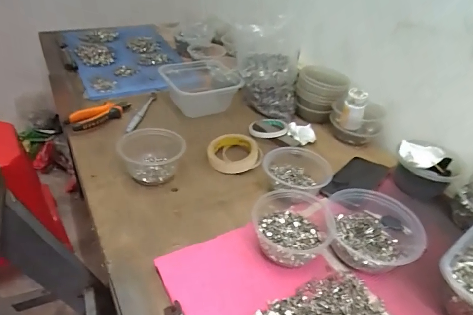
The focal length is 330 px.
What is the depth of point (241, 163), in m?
0.660
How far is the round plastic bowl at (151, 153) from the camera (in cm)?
61.0
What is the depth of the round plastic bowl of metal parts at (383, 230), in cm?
49.7
